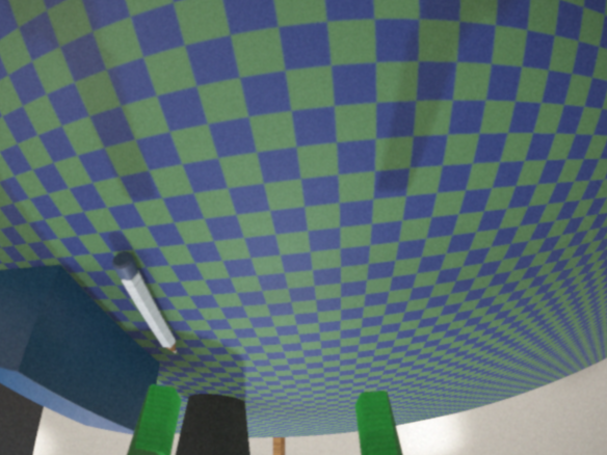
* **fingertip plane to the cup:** 3.4 cm
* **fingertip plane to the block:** 1.1 cm
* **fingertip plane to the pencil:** 3.9 cm
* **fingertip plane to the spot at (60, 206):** 3.8 cm
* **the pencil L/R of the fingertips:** left
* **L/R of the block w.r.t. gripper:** left
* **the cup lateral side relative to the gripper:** left
